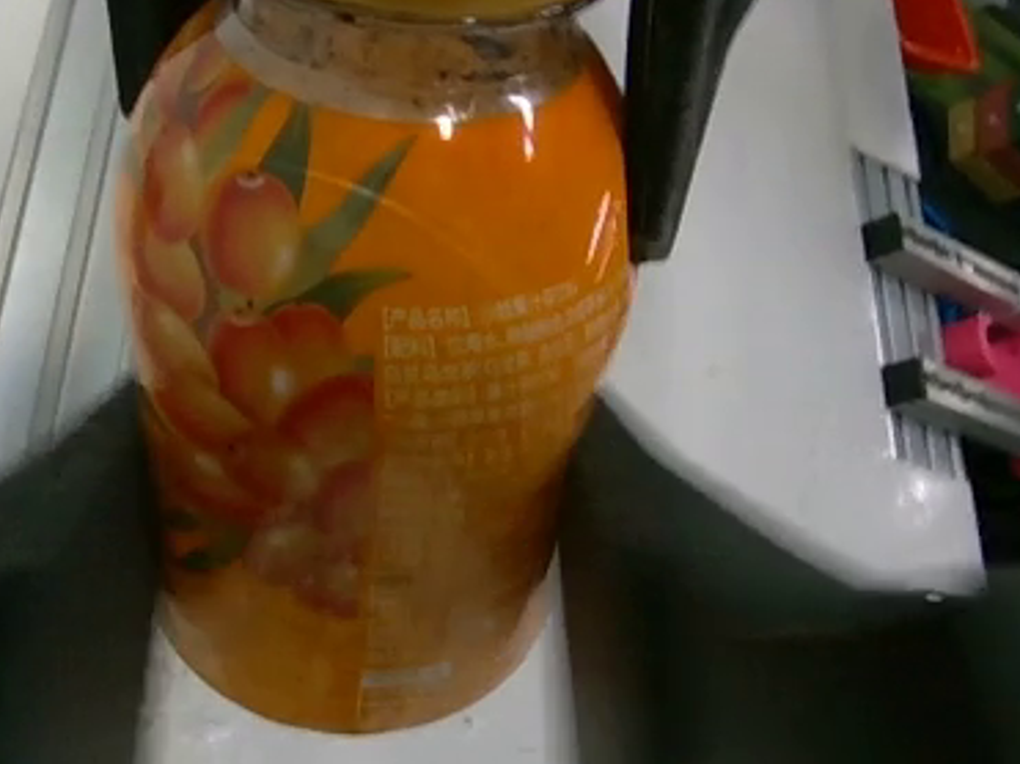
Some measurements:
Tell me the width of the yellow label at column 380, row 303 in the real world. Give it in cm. 4.7
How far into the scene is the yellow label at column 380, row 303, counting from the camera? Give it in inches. 3.8
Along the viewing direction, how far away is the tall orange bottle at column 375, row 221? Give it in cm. 9.4
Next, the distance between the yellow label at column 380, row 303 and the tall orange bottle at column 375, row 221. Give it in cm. 0.8
